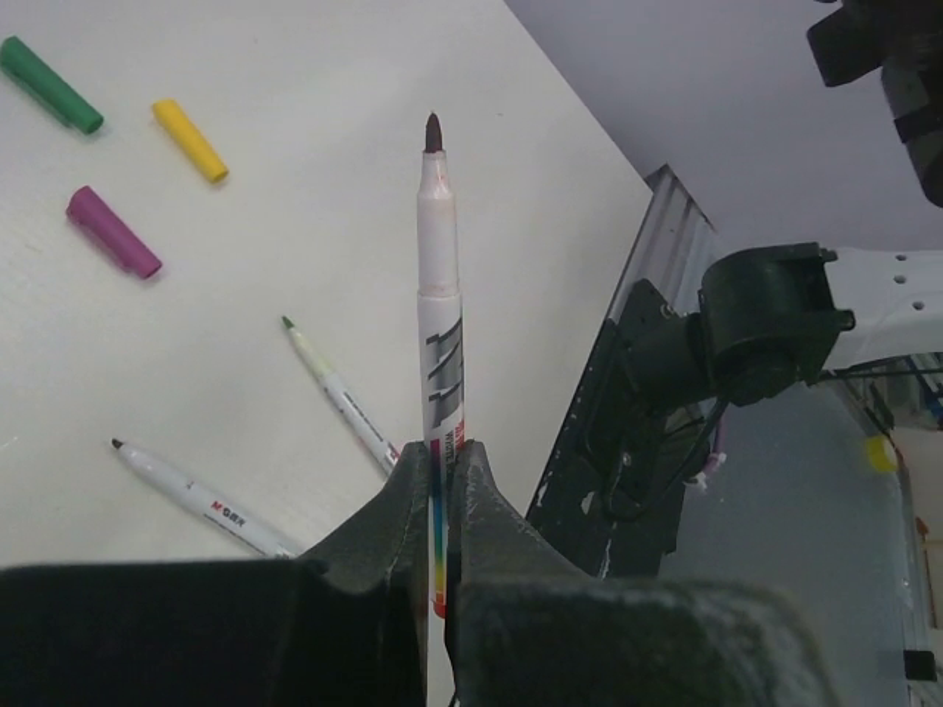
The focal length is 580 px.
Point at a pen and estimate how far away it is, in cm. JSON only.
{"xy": [171, 482], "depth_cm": 22.1}
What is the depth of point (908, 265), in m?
0.338
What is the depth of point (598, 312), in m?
0.464
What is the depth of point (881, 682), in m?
0.554
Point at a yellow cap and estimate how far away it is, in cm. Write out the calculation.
Location: (168, 114)
Edge pixels: (159, 101), (220, 178)
Size in the image = √((220 - 159)² + (178 - 101)²) = 98 px
Physical size ≈ 4.4 cm
Depth = focal length × physical size / size in the image = 580 × 4.4 / 98 = 26.0 cm
